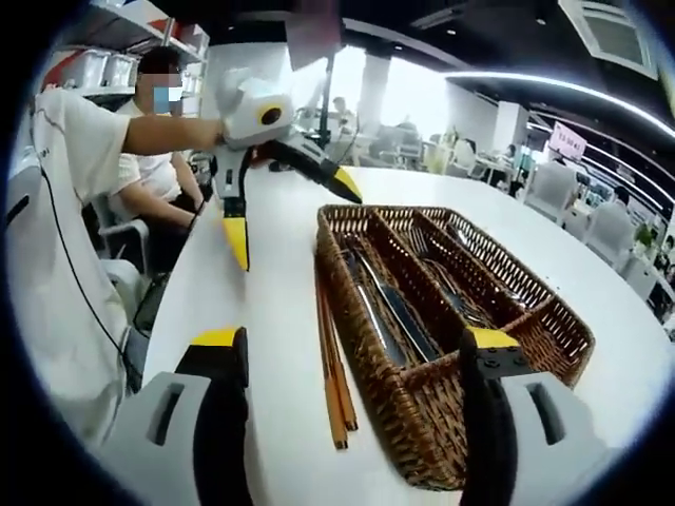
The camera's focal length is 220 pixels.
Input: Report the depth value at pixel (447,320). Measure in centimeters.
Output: Somewhere near 18.3 centimeters.
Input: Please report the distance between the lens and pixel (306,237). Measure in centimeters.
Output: Somewhere near 34.2 centimeters.
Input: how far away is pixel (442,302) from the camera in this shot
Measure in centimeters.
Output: The depth is 19.2 centimeters.
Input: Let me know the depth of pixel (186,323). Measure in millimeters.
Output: I'd estimate 163 millimeters.
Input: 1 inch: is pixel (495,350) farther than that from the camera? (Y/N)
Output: Y
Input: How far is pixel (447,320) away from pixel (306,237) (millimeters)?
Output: Roughly 237 millimeters in a straight line.
